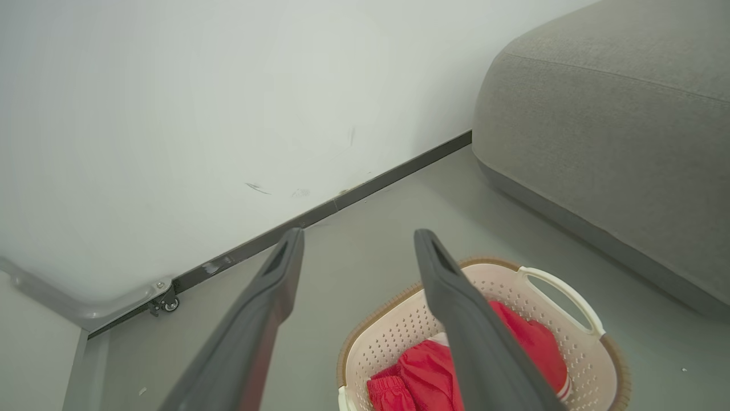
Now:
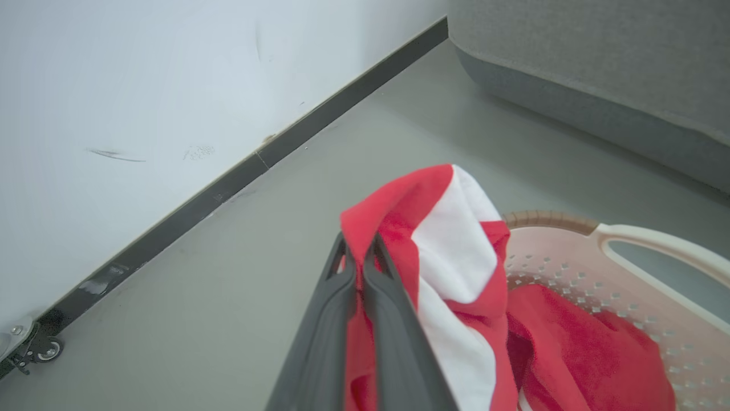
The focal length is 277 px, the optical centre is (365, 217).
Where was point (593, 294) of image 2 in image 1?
[525, 309]
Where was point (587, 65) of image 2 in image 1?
[546, 184]
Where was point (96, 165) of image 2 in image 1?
[243, 192]
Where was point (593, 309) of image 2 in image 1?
[526, 319]
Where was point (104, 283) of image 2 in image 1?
[216, 267]
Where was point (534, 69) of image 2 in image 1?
[519, 179]
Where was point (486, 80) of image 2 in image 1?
[493, 179]
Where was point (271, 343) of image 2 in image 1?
[328, 322]
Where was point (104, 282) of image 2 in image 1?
[217, 266]
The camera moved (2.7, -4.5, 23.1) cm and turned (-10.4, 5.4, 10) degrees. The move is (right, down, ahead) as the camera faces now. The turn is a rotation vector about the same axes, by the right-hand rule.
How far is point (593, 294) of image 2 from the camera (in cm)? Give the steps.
In image 1: (525, 309)
Lens distortion: too large to triangulate
Estimated depth ≈ 22.5 cm
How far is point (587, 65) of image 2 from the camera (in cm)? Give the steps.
In image 1: (546, 184)
Lens distortion: too large to triangulate
Estimated depth ≈ 29.3 cm
